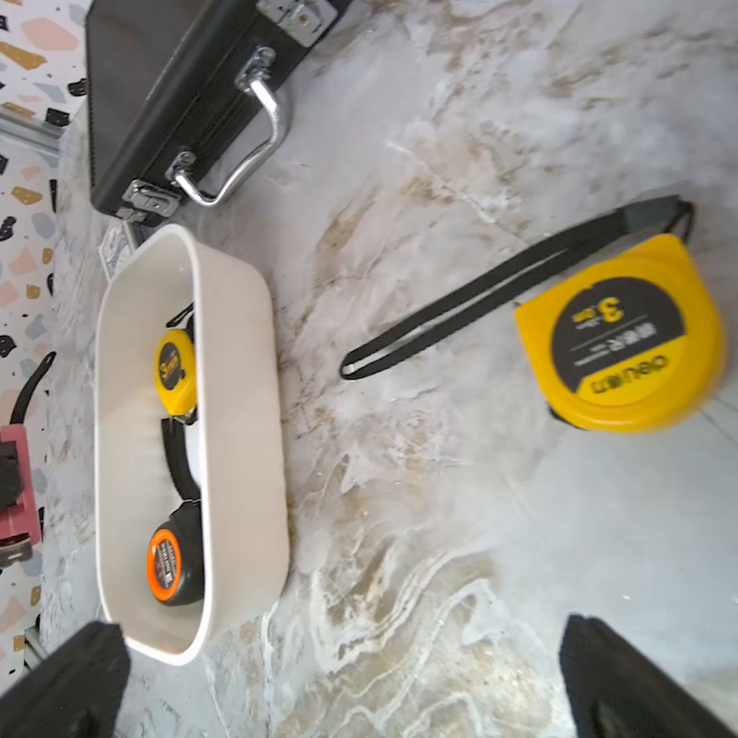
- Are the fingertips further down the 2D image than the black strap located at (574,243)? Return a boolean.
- true
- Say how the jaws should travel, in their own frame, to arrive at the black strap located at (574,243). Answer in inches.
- 3in to the right / 2in up / 5in forward
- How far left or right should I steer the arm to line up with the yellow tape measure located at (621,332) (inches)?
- 3in to the right
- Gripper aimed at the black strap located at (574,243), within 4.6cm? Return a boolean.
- false
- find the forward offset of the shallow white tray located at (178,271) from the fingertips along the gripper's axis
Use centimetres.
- 28cm
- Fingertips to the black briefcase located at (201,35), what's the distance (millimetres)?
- 321mm
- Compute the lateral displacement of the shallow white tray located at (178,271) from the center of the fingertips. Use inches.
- 5in to the left
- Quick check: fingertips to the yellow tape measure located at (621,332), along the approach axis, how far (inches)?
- 3in
